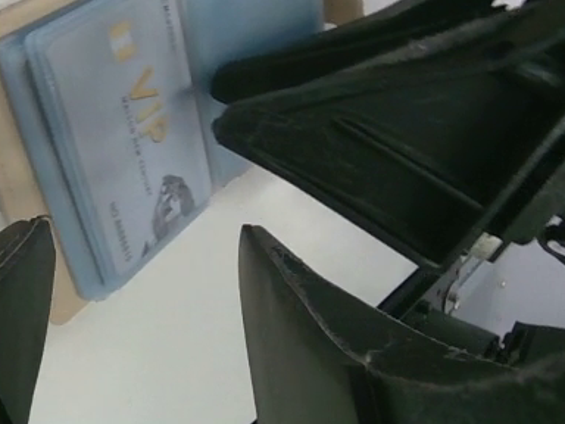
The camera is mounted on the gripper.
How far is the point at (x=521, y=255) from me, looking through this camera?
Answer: about 77 centimeters
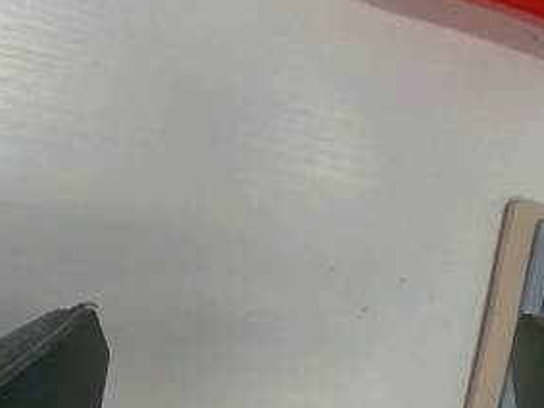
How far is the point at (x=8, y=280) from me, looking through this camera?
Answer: about 22 centimeters
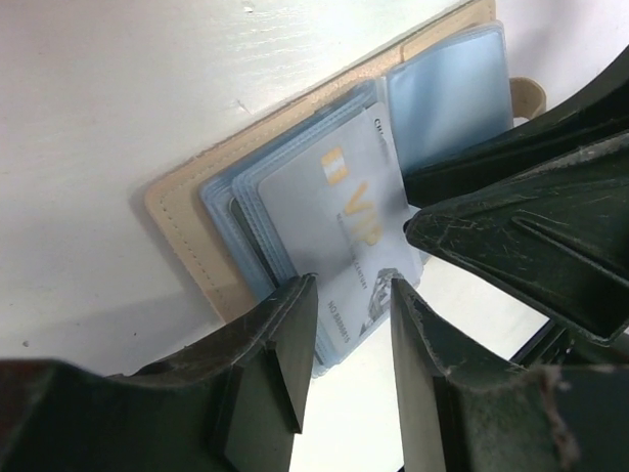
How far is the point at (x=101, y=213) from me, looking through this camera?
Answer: about 12 centimeters
